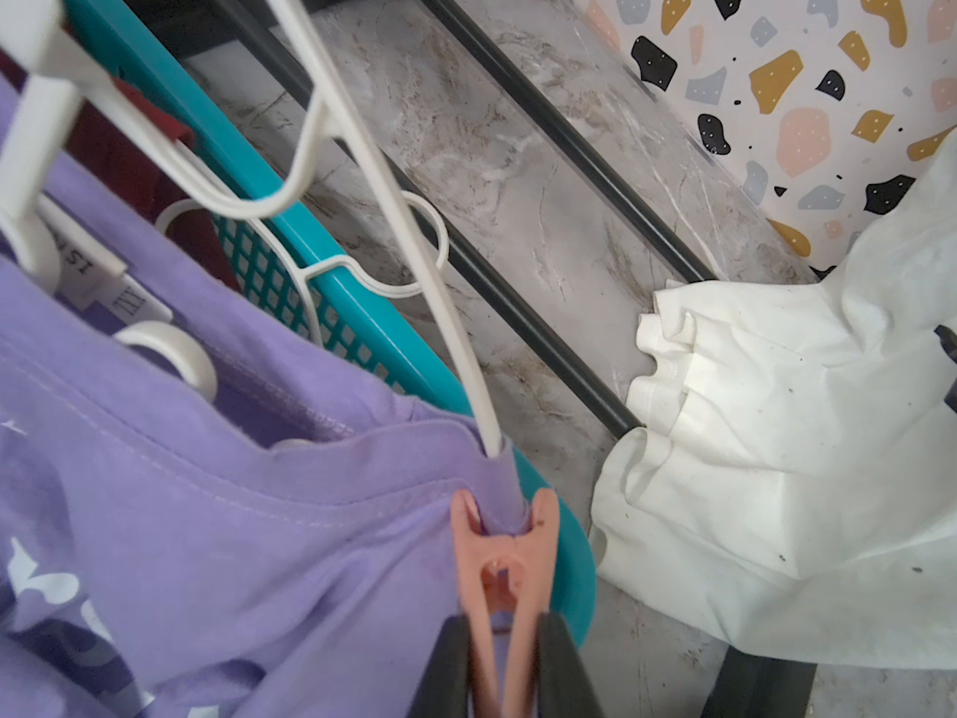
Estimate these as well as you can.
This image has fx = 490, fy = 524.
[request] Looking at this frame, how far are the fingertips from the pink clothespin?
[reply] 16 millimeters.
